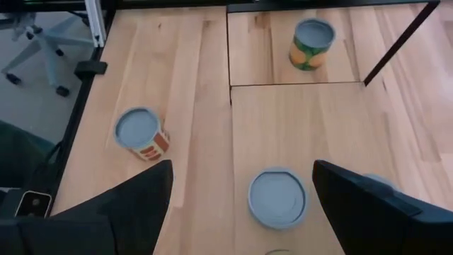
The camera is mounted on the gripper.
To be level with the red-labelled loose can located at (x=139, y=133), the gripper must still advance 196 mm.
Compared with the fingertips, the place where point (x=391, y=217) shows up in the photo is lower.
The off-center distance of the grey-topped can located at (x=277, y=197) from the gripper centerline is 49 mm right.
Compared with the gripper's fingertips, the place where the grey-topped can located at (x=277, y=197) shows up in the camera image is lower.
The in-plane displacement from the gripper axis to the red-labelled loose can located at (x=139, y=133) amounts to 126 mm left and 60 mm down.
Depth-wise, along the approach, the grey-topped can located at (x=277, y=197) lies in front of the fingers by 117 mm.
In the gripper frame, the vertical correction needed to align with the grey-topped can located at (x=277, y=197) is 105 mm down.
